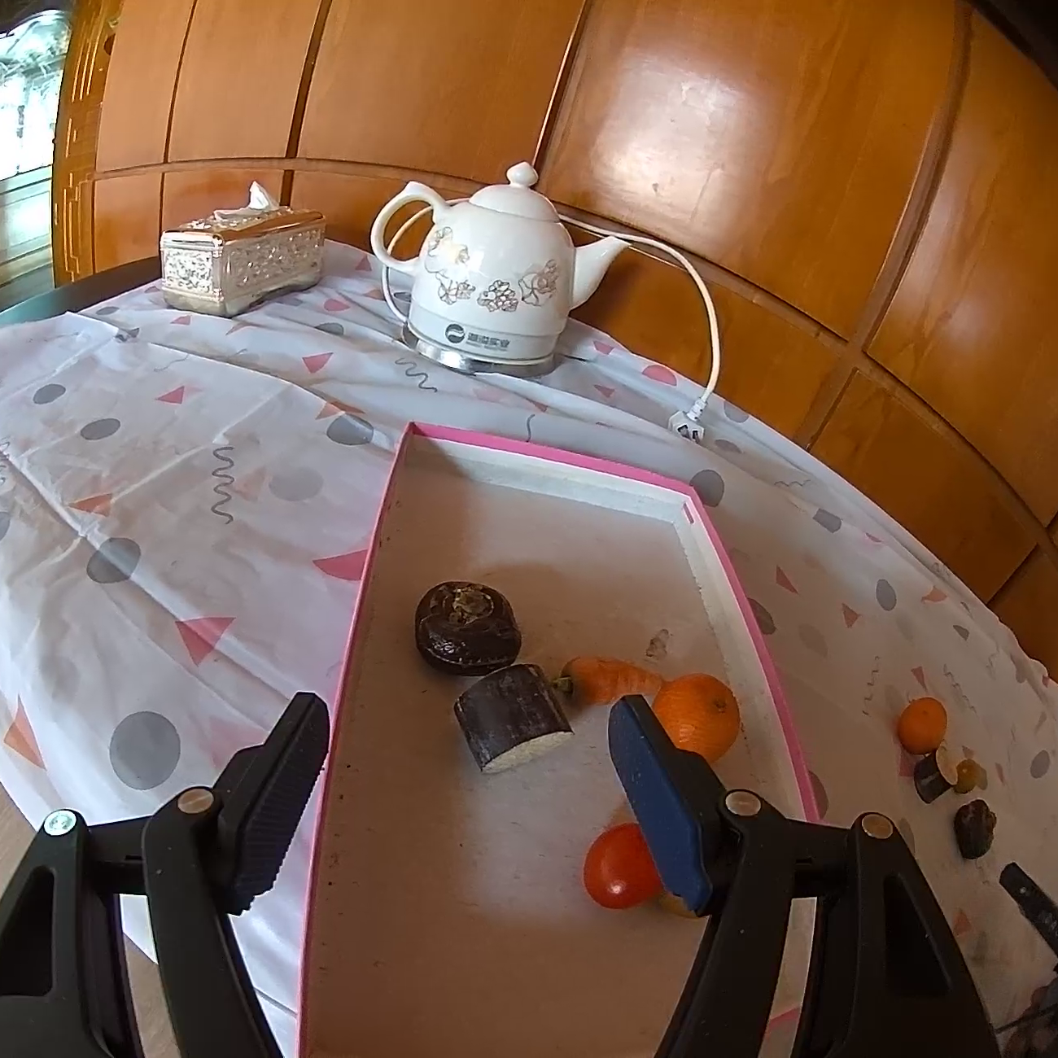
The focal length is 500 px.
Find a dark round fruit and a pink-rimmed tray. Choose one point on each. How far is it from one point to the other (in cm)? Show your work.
Dark round fruit: pixel (468, 629), depth ≈ 18.6 cm
Pink-rimmed tray: pixel (580, 570), depth ≈ 25.8 cm
Difference in the image plane ≈ 6.3 cm
Depth difference = 25.8 - 18.6 = 7.2 cm
Distance = √(difference in the image plane² + depth difference²) = √(6.3² + 7.2²) = 9.6 cm
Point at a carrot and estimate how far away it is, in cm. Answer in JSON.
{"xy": [614, 679], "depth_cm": 19.0}
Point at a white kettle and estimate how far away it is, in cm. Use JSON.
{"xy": [488, 273], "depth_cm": 35.5}
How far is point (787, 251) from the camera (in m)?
0.34
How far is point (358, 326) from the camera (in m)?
0.44
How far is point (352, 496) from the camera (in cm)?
26.6
